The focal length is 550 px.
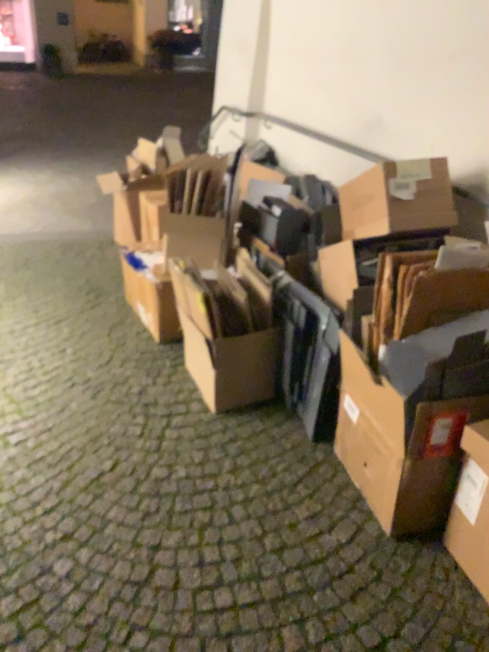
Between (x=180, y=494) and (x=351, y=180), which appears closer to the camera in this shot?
(x=180, y=494)

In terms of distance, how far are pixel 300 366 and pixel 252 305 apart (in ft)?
0.97

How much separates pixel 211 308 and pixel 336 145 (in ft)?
4.53

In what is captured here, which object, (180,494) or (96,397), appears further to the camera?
(96,397)

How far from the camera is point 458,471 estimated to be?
157 centimetres

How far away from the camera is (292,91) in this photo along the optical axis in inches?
128

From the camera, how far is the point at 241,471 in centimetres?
191

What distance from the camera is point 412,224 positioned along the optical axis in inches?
75.8

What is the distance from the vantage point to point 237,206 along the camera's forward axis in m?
2.71

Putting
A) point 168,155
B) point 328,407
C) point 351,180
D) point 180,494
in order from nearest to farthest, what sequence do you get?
point 180,494, point 351,180, point 328,407, point 168,155

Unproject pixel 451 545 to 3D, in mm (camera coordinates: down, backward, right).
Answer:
(652, -1579, 597)

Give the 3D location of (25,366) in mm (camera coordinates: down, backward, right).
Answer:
(212, -2434, -968)

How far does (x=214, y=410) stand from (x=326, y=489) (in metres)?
0.55

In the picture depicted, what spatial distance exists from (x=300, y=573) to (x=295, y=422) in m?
0.69

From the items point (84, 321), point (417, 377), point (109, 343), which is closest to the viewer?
point (417, 377)

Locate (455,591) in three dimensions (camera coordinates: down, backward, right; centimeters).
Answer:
(75, -151, 59)

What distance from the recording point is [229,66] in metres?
3.87

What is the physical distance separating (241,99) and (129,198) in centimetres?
108

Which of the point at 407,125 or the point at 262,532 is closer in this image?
the point at 262,532

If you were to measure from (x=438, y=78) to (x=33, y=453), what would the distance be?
2041 mm

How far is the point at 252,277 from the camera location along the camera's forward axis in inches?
86.1

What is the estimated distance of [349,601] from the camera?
1.48 m

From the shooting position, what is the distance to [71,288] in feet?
10.6
